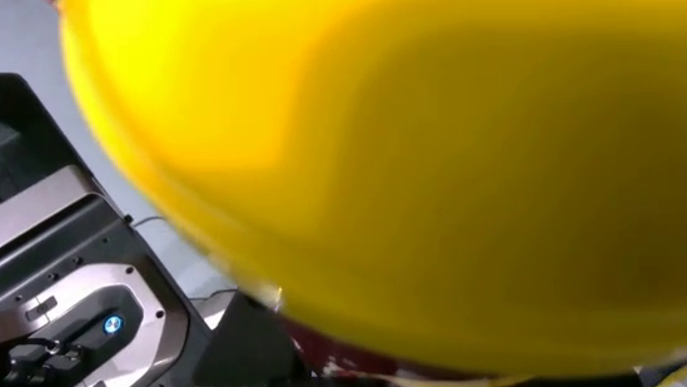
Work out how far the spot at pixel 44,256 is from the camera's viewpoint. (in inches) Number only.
20.9
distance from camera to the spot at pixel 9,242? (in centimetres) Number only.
50.6
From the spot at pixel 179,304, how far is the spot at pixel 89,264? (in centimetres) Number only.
12.8
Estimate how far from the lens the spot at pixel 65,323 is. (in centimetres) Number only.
53.4
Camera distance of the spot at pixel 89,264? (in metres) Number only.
0.558
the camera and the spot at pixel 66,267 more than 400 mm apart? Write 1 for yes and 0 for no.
1
